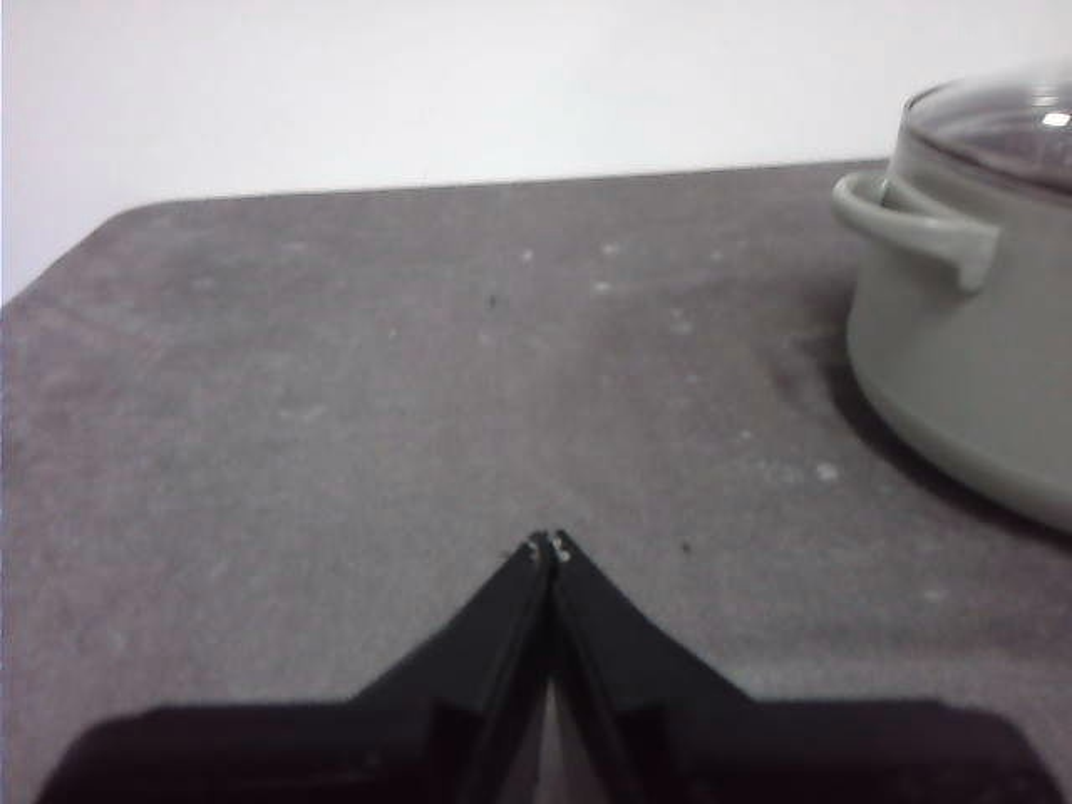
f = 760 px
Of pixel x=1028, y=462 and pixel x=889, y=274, pixel x=1028, y=462 is lower.
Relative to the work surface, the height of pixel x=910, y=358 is 5.8 cm.
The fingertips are 12.2 cm off the work surface.
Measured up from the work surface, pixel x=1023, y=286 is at 10.4 cm.
